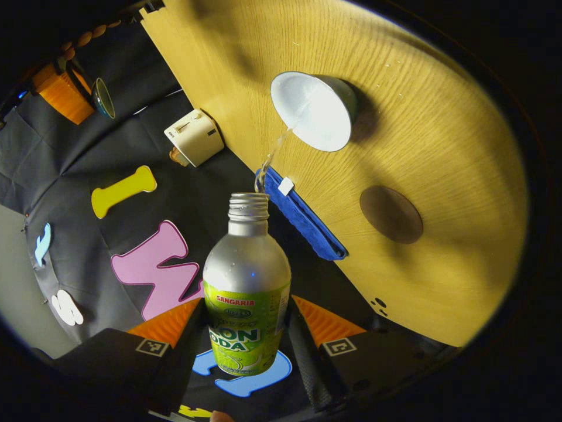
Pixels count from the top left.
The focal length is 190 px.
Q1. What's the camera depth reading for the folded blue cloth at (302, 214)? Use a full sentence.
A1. The camera depth at the folded blue cloth at (302, 214) is 45.0 cm.

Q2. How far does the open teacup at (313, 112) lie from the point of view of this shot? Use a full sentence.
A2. From where the picture was taken, the open teacup at (313, 112) is about 13.3 cm away.

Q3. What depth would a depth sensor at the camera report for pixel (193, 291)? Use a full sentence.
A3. Measured from the camera, pixel (193, 291) is 45.8 cm away.

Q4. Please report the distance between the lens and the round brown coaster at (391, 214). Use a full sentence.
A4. The camera sees the round brown coaster at (391, 214) at a depth of 20.5 cm.

